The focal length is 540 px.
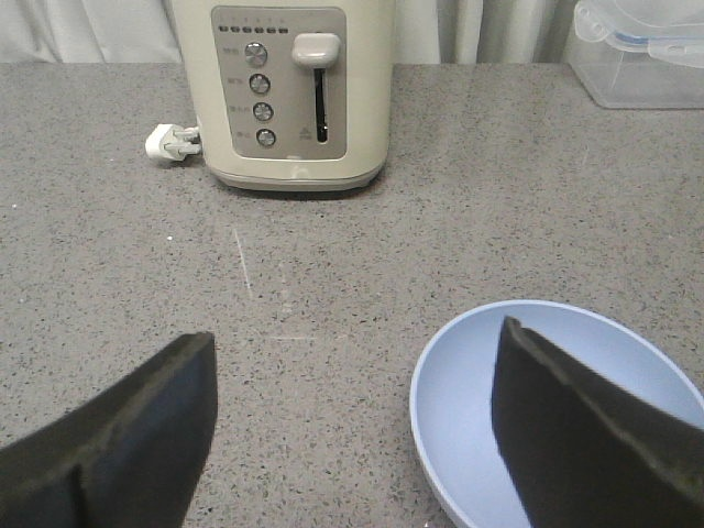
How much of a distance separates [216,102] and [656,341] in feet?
1.069

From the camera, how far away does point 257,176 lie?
41.2 centimetres

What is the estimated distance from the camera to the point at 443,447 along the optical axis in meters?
0.264

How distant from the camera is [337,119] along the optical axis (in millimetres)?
380

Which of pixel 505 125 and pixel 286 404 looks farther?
pixel 505 125

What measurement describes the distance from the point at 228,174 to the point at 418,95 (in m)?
0.244

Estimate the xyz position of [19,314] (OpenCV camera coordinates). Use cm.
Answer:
(-21.5, 4.8, 35.0)

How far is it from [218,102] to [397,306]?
18.6cm

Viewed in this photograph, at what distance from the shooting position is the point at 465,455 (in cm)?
27.2

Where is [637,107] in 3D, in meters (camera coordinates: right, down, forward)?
(0.283, -0.132, 0.541)

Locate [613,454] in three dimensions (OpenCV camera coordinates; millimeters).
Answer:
(36, 30, 75)

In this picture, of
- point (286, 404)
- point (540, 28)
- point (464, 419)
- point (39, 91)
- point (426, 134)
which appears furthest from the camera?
point (540, 28)

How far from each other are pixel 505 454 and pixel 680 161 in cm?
46.5

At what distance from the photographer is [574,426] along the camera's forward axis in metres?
0.084

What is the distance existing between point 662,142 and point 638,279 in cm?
19.4

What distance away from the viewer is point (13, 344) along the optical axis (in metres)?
0.333

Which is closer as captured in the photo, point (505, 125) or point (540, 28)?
point (505, 125)

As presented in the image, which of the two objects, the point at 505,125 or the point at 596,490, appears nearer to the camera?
the point at 596,490

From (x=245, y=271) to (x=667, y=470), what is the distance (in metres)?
0.333

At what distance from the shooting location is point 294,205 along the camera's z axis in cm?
43.2

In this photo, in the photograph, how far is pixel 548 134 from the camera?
0.509 metres

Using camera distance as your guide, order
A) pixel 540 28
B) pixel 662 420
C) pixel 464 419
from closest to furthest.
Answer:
1. pixel 662 420
2. pixel 464 419
3. pixel 540 28

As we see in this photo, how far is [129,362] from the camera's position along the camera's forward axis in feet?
1.062
